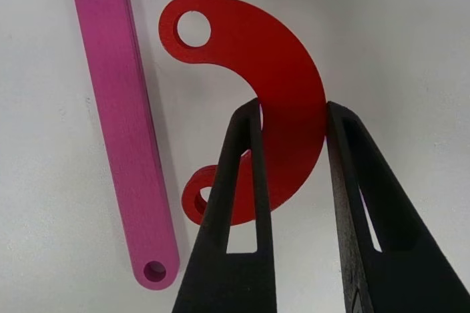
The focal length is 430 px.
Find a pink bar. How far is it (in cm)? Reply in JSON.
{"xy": [125, 124], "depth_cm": 16.4}
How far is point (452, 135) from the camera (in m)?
0.169
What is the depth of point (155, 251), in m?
0.172
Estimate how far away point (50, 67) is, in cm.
16.7
